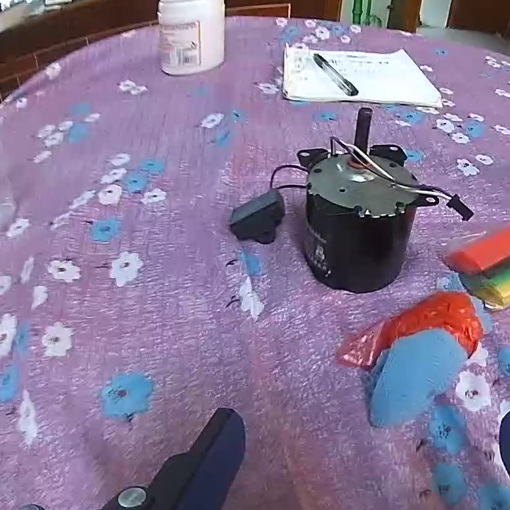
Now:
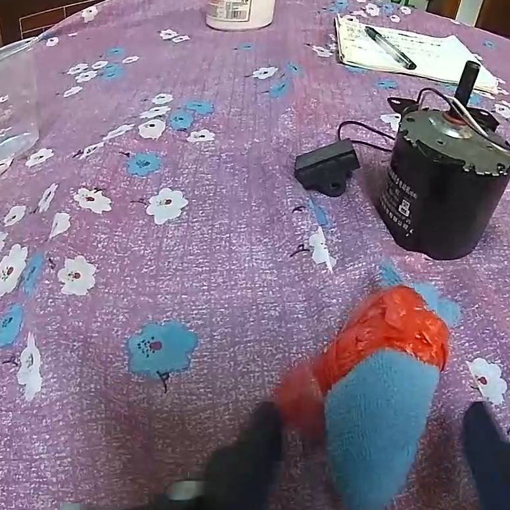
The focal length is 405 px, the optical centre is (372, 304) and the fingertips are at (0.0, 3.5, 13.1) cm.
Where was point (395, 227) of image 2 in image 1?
[317, 269]
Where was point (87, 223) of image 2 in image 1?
[61, 292]
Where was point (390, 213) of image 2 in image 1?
[311, 257]
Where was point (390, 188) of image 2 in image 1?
[308, 234]
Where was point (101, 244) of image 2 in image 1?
[74, 309]
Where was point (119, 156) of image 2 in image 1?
[84, 225]
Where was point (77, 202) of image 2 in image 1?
[52, 274]
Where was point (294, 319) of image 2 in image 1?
[230, 362]
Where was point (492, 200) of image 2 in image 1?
[404, 231]
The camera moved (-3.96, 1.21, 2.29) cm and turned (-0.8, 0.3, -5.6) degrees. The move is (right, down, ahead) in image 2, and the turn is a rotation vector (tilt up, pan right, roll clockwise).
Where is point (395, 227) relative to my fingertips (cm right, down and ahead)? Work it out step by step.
Same point in image 1: (317, 269)
Lens distortion: small
Without the rotation = (317, 269) rotated by (0.8, -0.3, 5.6) degrees = (319, 258)
Shift in x = 319 - 395 = -76 px
Pixels from centre = 319 - 372 = -53 px
Depth = (focal length * move right - pixels from centre * move ahead) / shift = (405 * (-3.96) - (-53) * 2.29) / (-76) = (-1603.8 - (-121.37)) / (-76) = -1482.43 / (-76) = 19.5 cm
Right of the camera = (x - centre x) * depth / focal length = (395 - 372) * 19.5 / 405 = 1.1 cm
Down from the camera = (y - centre y) * depth / focal length = (227 - 304) * 19.5 / 405 = -3.7 cm
Offset = (right, down, depth) - fingertips = (1.1, -3.7, 19.5) - (0.0, 3.5, 13.1) = (1.1, -7.2, 6.4) cm
If I closed now, would that point be between the fingertips? no
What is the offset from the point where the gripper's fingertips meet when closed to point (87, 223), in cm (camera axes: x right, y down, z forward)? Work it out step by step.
Same point in image 1: (61, 292)
Lens distortion: too large to triangulate
Depth by eye: about 15.5 cm
Right of the camera: about -13.6 cm
Down from the camera: about -3.9 cm
Offset = (right, down, depth) - fingertips = (-13.6, -3.9, 15.5) - (0.0, 3.5, 13.1) = (-13.6, -7.4, 2.4) cm
If I closed now, would that point be between the fingertips? no
